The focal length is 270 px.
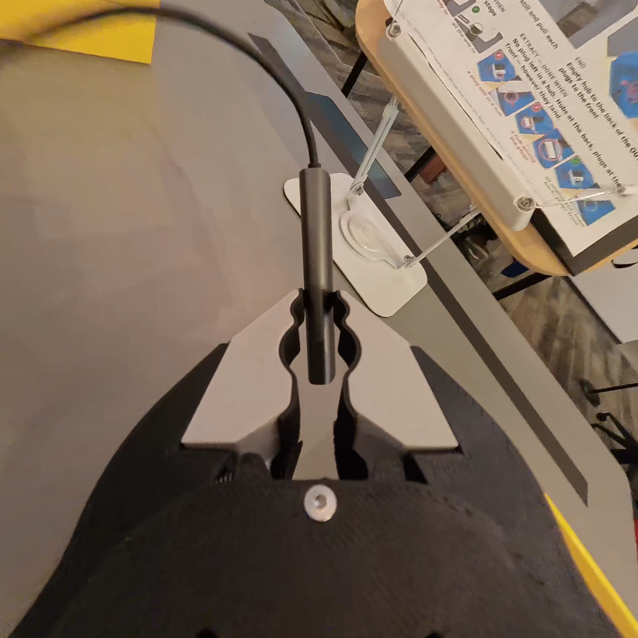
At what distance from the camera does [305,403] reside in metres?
0.240

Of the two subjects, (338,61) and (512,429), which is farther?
(338,61)

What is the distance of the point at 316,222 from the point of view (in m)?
0.136

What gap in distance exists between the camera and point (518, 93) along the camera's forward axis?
0.231 meters

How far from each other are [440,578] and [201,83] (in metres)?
0.503

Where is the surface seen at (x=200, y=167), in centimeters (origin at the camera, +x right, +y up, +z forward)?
(-13.0, 16.6, 29.4)

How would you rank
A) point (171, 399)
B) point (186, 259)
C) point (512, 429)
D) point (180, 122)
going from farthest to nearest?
point (512, 429) → point (180, 122) → point (186, 259) → point (171, 399)

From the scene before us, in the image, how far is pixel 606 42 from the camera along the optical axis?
223mm

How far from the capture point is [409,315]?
374 mm

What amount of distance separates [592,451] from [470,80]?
62.3cm

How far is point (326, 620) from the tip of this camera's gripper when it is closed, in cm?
12.8

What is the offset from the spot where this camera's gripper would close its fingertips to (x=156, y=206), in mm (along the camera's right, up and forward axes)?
(-151, 89, 95)

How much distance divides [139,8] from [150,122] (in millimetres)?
84

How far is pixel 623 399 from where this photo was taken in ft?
9.250

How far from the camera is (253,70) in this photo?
0.437 metres

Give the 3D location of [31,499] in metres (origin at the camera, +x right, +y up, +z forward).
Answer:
(-0.150, -0.094, 0.139)

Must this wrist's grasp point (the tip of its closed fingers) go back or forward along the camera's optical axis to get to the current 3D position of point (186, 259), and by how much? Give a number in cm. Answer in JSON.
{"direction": "forward", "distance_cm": 8.8}

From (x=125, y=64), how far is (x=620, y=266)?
2202 millimetres

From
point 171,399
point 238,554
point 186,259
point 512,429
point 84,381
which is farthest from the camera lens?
point 512,429

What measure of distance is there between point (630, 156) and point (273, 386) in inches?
13.41

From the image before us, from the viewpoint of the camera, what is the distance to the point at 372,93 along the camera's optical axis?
2.812 meters

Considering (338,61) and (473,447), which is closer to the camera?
(473,447)

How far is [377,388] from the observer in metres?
0.078

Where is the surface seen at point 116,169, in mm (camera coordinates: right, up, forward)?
(-183, 135, 242)

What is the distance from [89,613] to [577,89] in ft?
1.284

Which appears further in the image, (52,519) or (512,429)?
(512,429)

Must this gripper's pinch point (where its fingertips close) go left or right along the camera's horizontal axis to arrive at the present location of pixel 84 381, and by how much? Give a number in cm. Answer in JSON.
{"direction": "left", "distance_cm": 15.0}
